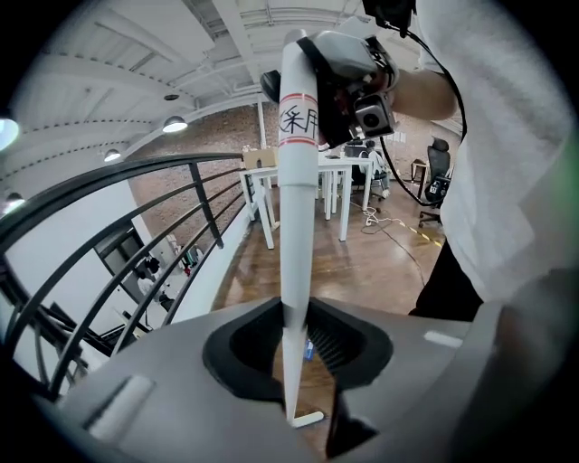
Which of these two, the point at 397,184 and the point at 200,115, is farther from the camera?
the point at 397,184

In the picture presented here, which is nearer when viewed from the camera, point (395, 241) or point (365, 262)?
point (365, 262)

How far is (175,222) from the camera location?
0.700 meters

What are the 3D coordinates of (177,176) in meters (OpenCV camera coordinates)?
(-3.690, -1.722, 3.518)

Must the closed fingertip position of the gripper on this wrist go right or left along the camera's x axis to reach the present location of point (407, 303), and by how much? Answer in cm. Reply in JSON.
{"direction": "right", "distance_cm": 75.9}

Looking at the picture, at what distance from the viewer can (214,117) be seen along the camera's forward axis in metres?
2.845

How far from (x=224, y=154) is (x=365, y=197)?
197.1 centimetres

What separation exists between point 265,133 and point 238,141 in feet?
2.572

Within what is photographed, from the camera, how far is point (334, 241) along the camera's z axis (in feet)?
4.499

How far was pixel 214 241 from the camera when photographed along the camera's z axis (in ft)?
3.807

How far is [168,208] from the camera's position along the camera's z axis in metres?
3.981

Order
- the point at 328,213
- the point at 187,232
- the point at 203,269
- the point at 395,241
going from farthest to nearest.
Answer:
the point at 187,232 → the point at 328,213 → the point at 395,241 → the point at 203,269

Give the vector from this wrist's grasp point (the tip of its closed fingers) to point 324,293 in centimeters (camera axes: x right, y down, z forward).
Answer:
(21.3, 38.2, 76.5)

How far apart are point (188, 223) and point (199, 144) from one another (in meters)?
2.781

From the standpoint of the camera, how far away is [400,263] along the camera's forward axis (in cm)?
99.3

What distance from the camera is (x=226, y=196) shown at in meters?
3.912

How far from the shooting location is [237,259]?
128.1 cm

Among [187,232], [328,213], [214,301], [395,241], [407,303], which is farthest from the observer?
[187,232]

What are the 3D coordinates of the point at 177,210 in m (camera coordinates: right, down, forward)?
(-4.084, -0.705, 4.058)

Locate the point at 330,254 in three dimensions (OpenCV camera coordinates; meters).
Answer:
(0.352, 0.225, 1.214)

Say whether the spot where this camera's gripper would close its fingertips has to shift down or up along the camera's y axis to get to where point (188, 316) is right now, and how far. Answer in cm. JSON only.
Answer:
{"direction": "down", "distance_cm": 48.5}

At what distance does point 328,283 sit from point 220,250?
3.338ft

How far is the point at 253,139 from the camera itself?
329.1cm

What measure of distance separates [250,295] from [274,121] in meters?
4.006

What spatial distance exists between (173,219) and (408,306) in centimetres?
635.9

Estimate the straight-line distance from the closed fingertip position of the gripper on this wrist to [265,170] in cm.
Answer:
99.9

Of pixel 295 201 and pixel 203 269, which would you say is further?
pixel 203 269
